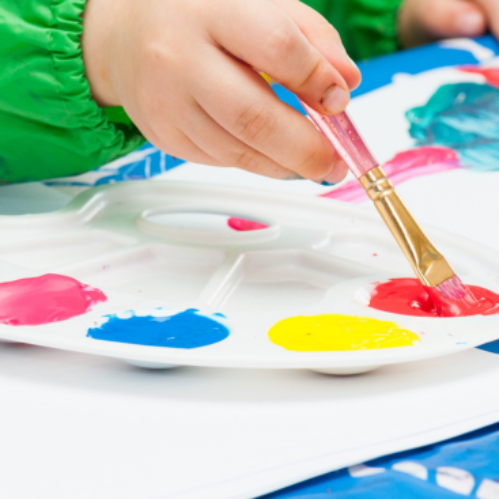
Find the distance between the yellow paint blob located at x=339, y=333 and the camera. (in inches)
I'd say 11.5 inches.
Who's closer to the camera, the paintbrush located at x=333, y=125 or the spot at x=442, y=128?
Going with the paintbrush located at x=333, y=125.
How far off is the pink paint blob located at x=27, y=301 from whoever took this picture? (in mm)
I'd say 308 millimetres.
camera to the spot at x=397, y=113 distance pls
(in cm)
Roughly 50.0 centimetres.
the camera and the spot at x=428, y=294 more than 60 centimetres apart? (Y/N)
N
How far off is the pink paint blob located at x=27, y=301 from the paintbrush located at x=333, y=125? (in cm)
It comes to 10.0 centimetres.
